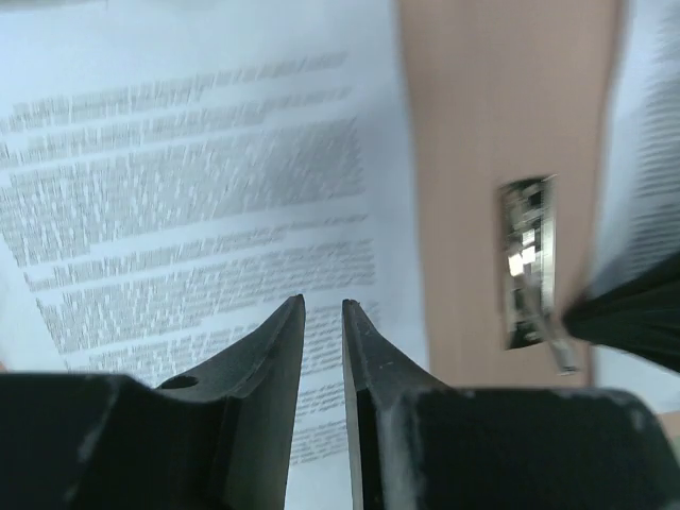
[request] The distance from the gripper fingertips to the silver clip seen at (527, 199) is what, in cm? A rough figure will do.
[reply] 14 centimetres
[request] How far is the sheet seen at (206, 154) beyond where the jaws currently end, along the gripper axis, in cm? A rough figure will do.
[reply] 7 centimetres
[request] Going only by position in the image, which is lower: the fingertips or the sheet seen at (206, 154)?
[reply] the fingertips
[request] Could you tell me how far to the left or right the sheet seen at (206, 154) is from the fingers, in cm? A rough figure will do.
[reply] 5 centimetres to the left
